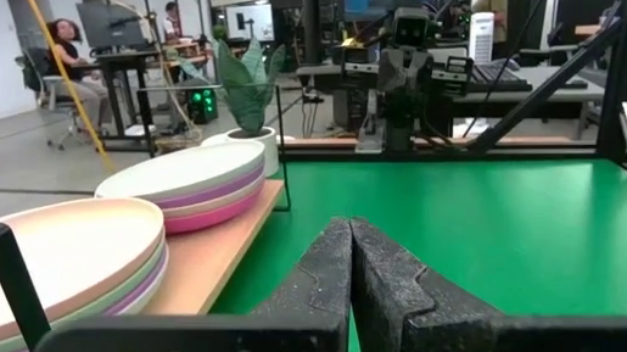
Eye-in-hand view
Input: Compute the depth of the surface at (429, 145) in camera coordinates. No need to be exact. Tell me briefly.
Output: Estimated at 76 cm.
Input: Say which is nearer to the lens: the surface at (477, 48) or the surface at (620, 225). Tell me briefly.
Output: Closer: the surface at (620, 225)
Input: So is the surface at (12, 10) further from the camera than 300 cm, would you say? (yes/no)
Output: Yes.
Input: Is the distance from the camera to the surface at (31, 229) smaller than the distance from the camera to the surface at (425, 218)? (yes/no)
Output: Yes.
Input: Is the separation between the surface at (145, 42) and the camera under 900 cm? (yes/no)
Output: Yes.
